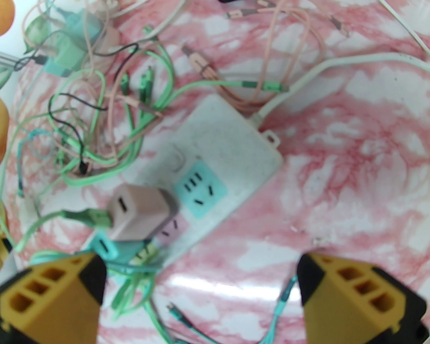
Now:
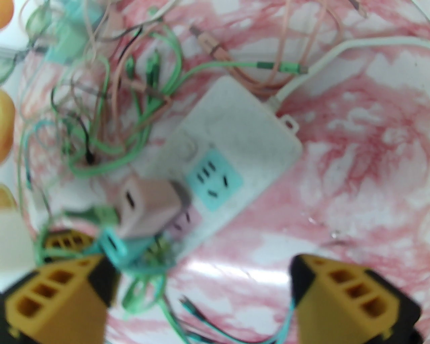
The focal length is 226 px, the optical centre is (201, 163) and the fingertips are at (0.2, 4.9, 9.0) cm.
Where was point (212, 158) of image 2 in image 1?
[199, 169]
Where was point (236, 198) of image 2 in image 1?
[220, 206]
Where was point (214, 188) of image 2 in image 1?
[200, 197]
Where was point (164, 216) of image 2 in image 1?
[154, 221]
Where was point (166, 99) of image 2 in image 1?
[157, 114]
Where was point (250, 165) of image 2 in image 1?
[233, 175]
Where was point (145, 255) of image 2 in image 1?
[134, 260]
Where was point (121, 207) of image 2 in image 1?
[114, 210]
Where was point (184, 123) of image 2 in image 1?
[173, 137]
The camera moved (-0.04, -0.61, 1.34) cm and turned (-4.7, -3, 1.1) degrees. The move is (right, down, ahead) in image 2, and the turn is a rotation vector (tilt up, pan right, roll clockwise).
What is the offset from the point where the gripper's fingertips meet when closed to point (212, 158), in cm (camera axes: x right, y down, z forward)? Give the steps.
Match in image 1: (199, 169)
Lens distortion: small
With the camera's turn undone = (199, 169) rotated by (4.7, 3, -1.1) degrees = (211, 150)
Disparity in y = 150 - 158 = -8 px, too small to triangulate
Estimated depth ≈ 15.6 cm
Right of the camera = (x - centre x) · depth / focal length = (212 - 201) · 15.6 / 226 = 0.8 cm
Down from the camera = (y - centre y) · depth / focal length = (158 - 163) · 15.6 / 226 = -0.3 cm
From the fingertips = (right, down, depth) - fingertips = (0.8, -0.3, 15.6) - (0.2, 4.9, 9.0) = (0.6, -5.2, 6.6) cm
Would closing now pinch that exact spot? no
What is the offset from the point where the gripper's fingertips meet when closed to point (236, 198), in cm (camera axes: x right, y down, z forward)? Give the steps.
Match in image 1: (220, 206)
Lens distortion: small
With the camera's turn undone = (220, 206) rotated by (4.7, 3, -1.1) degrees = (232, 187)
Disparity in y = 187 - 198 = -11 px
Pixels from centre = 187 - 163 = 24 px
Depth = (focal length · move down - pixels from centre · move ahead) / disparity = (226 · (-0.61) - 24 · 1.34) / (-11) = (-137.86 - 32.16) / (-11) = -170.02 / (-11) = 15.5 cm
Right of the camera = (x - centre x) · depth / focal length = (236 - 201) · 15.5 / 226 = 2.4 cm
Down from the camera = (y - centre y) · depth / focal length = (198 - 163) · 15.5 / 226 = 2.4 cm
From the fingertips = (right, down, depth) - fingertips = (2.4, 2.4, 15.5) - (0.2, 4.9, 9.0) = (2.2, -2.5, 6.5) cm
Would closing now pinch that exact spot? no
